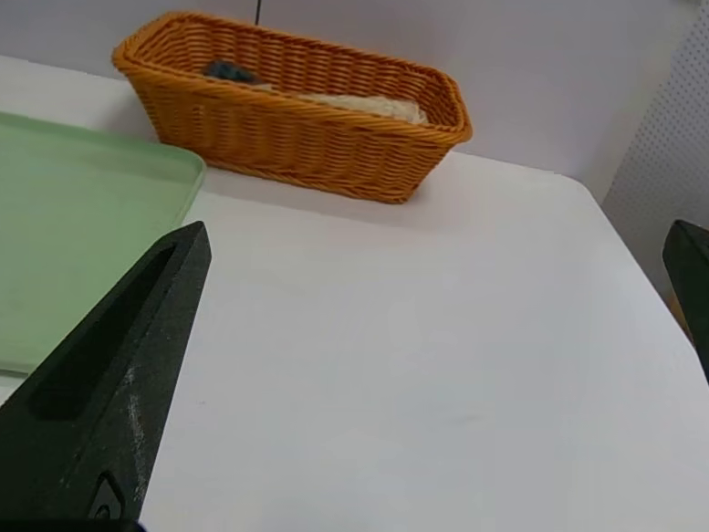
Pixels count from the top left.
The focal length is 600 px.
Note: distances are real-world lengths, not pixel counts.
Question: I want to know how far the point at (245, 474) is from the point at (521, 134).
Answer: roughly 56.8cm

Question: Is the point at (571, 138) more remote from the camera than the point at (13, 321)? Reply YES or NO.
Answer: YES

Question: Who is nearer to the camera, the point at (697, 494) or the point at (484, 171)?
Answer: The point at (697, 494) is closest.

Question: does the camera sit more than 100cm from the point at (521, 134)
Reply YES or NO.
Answer: NO

Question: In this image, is the point at (199, 356) over 70cm away from the camera? Reply YES or NO.
Answer: NO

